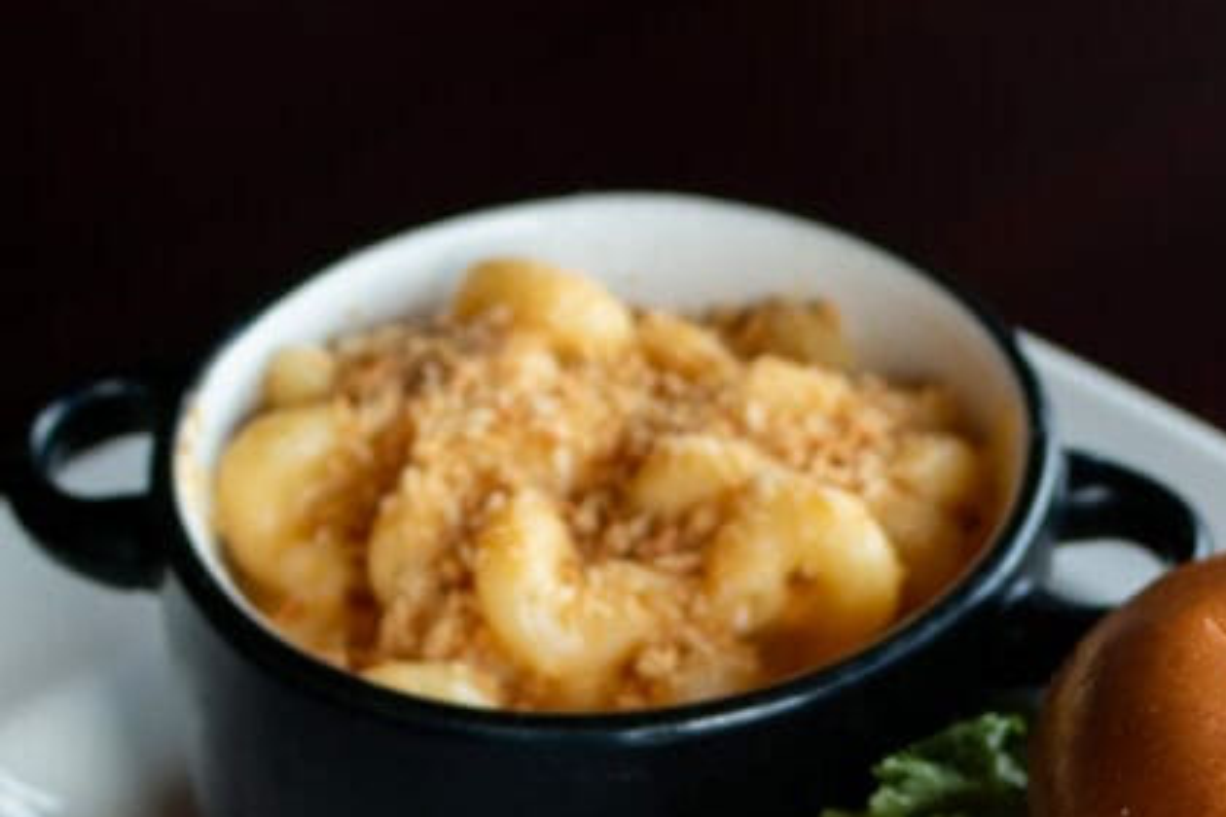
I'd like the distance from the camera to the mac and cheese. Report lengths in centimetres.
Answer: 63.0 cm
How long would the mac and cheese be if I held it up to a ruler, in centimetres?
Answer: 9.9 cm
